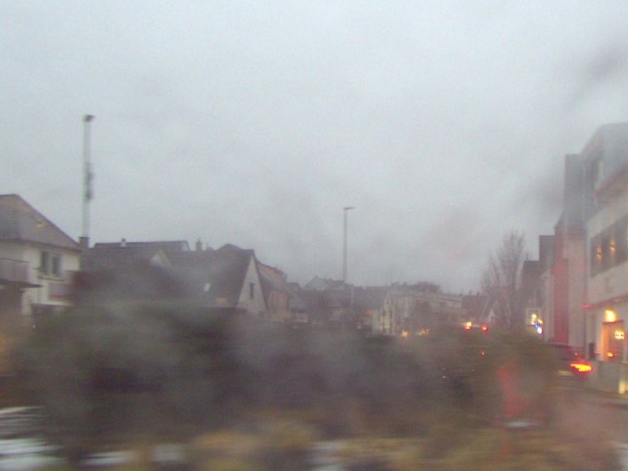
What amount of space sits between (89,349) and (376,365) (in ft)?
15.1

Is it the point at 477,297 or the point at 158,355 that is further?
the point at 477,297

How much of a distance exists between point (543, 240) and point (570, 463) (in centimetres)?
3926

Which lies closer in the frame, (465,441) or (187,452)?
(187,452)

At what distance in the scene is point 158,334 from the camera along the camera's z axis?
518 cm

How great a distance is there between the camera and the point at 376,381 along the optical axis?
29.8ft

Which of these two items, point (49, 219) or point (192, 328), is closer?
point (192, 328)

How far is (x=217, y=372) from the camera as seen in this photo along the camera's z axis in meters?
5.35

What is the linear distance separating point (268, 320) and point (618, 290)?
26509mm

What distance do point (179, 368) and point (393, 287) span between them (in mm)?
64713

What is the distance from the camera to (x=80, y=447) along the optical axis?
624cm

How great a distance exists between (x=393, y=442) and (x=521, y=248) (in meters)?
39.7

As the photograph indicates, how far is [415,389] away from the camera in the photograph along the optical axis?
7.92 meters

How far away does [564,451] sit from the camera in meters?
6.59

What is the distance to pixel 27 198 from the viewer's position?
48.4m

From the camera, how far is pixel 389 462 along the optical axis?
6.51 m

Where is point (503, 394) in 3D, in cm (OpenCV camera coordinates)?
(250, 201, 1089)

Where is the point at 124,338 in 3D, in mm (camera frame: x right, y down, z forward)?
(-1178, 619, 5152)

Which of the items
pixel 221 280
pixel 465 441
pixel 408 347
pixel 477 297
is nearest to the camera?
pixel 465 441

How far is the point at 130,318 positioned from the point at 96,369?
0.41 metres

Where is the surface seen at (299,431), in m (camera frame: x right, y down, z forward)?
(-0.12, 1.50, 6.53)

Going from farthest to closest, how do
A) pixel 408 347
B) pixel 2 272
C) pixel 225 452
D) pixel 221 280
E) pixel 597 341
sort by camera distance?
pixel 2 272 → pixel 597 341 → pixel 408 347 → pixel 221 280 → pixel 225 452

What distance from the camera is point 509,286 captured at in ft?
147
